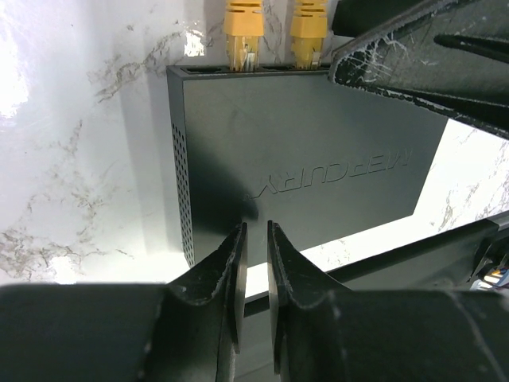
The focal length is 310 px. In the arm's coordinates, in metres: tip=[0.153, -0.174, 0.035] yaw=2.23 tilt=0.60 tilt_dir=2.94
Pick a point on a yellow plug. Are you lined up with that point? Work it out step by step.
Yellow plug: at (242, 17)
Going straight down, the gripper lands at: (251, 226)
Error right in the picture ≈ 0.001 m
Error up in the picture ≈ 0.089 m
Picture right, in the arm's axes = (cos(yaw), sin(yaw)) = (cos(2.23), sin(2.23)) = (-0.612, 0.790)
Picture up, in the arm's axes = (-sin(yaw), cos(yaw)) = (-0.790, -0.612)
Move = error right × picture right + error up × picture up = 0.001 × (-0.612, 0.790) + 0.089 × (-0.790, -0.612) = (-0.071, -0.054) m
Goal = tip + move = (0.153, -0.174) + (-0.071, -0.054) = (0.082, -0.228) m
Distance to move = √((-0.071)² + (-0.054)²) = 0.089 m
Lined up (within 0.02 m)? 0.089 ≥ 0.02, so no
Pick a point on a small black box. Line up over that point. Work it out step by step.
Small black box: at (289, 147)
Going straight down, the gripper lands at: (251, 226)
Error right in the picture ≈ 0.020 m
Error up in the picture ≈ 0.037 m
Picture right, in the arm's axes = (cos(yaw), sin(yaw)) = (cos(2.23), sin(2.23)) = (-0.612, 0.790)
Picture up, in the arm's axes = (-sin(yaw), cos(yaw)) = (-0.790, -0.612)
Move = error right × picture right + error up × picture up = 0.020 × (-0.612, 0.790) + 0.037 × (-0.790, -0.612) = (-0.041, -0.007) m
Goal = tip + move = (0.153, -0.174) + (-0.041, -0.007) = (0.112, -0.181) m
Distance to move = √((-0.041)² + (-0.007)²) = 0.042 m
Already lined up (within 0.02 m)? 0.042 ≥ 0.02, so no
